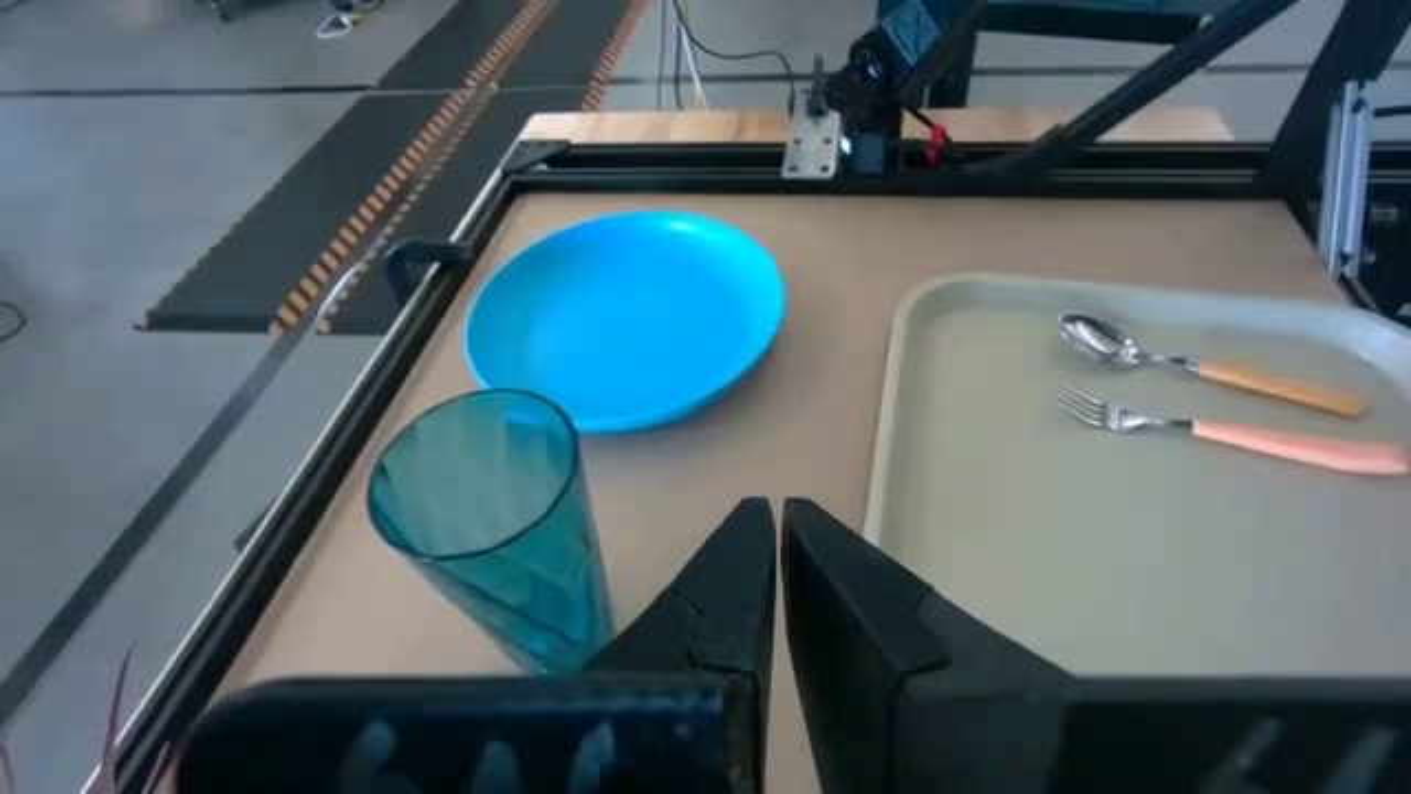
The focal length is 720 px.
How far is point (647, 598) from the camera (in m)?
0.447
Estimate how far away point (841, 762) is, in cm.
7.3
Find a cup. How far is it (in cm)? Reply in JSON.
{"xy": [477, 488], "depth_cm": 35.6}
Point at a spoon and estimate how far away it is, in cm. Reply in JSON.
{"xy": [1094, 338], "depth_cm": 54.7}
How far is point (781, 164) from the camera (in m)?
0.763
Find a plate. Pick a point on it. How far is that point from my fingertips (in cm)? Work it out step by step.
Where the fingertips would meet: pixel (778, 530), depth: about 11.0 cm
Plate: pixel (625, 320), depth: about 62.2 cm
Forward = object depth - fingertip depth = 62.2 - 11.0 = 51.2 cm
Right of the fingertips: about -8.5 cm
Down from the fingertips: about -9.2 cm
Straight-line distance = sqrt(forward^2 + right^2 + down^2) = sqrt(51.2^2 + (-8.5)^2 + (-9.2)^2) = 52.7 cm
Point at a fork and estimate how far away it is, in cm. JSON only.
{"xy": [1330, 453], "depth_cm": 46.2}
